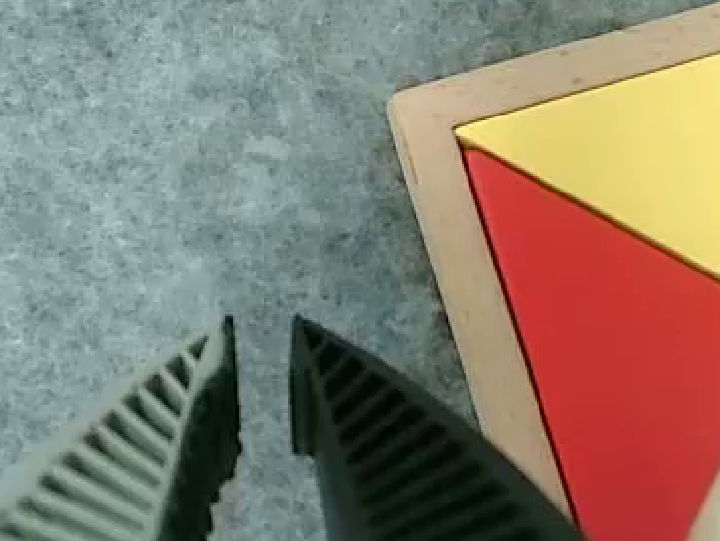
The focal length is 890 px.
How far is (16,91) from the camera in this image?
0.571 ft

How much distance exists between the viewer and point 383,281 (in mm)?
173

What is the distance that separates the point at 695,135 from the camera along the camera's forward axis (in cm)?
17.4

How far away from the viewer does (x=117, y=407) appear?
0.345 feet

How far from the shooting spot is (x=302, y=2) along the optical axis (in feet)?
0.59

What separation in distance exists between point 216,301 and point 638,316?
0.262ft

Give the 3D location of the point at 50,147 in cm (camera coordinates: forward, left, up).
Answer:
(17.3, 6.1, 2.4)

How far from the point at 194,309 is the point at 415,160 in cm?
5.1

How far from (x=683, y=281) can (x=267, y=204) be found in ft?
0.26

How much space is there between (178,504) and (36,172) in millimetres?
101

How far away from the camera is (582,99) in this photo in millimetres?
174

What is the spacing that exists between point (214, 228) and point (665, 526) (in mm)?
100

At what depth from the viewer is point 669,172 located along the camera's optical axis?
0.569 ft

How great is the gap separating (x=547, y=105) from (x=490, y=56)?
0.02 meters

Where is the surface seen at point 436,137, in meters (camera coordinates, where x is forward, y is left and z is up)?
(0.172, -0.015, 0.026)

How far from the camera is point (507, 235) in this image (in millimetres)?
170

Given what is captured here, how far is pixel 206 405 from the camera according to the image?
110mm

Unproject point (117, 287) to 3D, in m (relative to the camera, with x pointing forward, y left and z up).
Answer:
(0.171, 0.047, -0.003)
